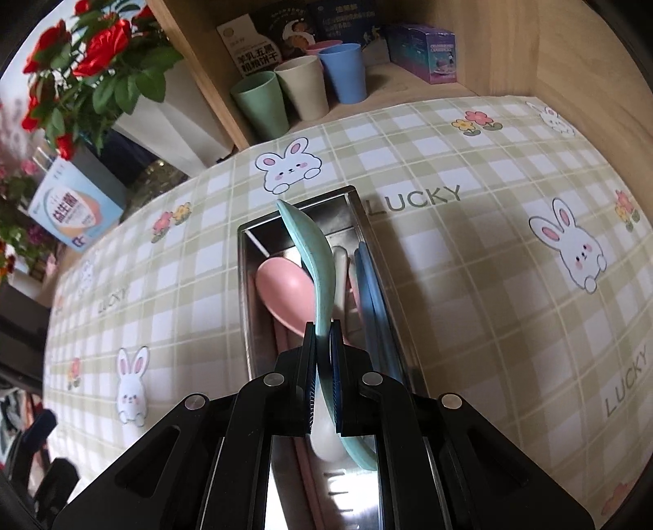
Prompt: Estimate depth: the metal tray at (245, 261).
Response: 176 millimetres

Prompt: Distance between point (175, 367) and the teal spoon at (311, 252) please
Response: 184 millimetres

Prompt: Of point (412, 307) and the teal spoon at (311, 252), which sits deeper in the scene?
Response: Point (412, 307)

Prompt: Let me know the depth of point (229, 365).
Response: 184 millimetres

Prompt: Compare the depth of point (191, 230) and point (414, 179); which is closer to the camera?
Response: Point (414, 179)

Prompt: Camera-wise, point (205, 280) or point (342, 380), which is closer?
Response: Point (342, 380)

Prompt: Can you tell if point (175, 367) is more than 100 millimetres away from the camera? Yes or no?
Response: Yes

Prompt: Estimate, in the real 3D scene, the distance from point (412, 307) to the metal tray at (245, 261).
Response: 123 millimetres

